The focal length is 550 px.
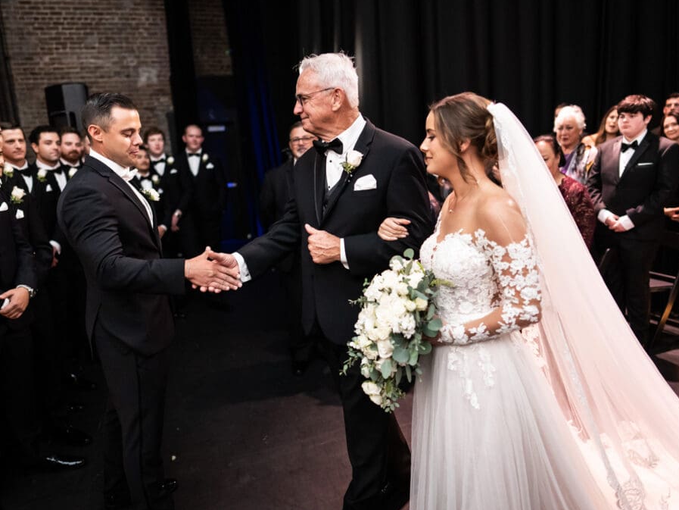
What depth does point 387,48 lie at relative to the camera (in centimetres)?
558

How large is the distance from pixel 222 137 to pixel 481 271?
29.3 feet

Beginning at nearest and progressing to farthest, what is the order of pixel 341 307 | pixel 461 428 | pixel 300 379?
pixel 461 428
pixel 341 307
pixel 300 379

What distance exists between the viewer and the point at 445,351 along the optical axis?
6.43 ft

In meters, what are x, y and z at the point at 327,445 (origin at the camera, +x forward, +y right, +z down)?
(3.12, -0.07, 1.09)

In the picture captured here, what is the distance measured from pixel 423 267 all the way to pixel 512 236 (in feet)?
1.11

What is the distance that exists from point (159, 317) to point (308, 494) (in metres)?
1.15

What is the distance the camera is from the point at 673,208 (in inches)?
195

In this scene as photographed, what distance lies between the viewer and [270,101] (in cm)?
813

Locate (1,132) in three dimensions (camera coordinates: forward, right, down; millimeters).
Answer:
(3484, -2191, -789)

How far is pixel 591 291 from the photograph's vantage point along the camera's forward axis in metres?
2.05

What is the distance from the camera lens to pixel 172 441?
329cm

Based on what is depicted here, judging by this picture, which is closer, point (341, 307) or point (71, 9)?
point (341, 307)

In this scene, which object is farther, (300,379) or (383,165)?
(300,379)

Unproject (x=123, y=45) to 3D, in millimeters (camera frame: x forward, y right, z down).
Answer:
(8858, -3547, -3435)

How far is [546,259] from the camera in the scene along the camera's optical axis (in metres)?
2.00

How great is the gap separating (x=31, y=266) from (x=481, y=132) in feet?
7.80

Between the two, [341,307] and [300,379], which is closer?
[341,307]

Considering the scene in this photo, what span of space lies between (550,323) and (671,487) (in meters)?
0.80

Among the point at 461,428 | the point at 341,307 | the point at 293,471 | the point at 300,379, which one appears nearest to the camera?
the point at 461,428

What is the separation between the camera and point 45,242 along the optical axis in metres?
3.31

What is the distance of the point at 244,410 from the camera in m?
3.66

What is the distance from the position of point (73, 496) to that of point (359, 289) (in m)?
1.90
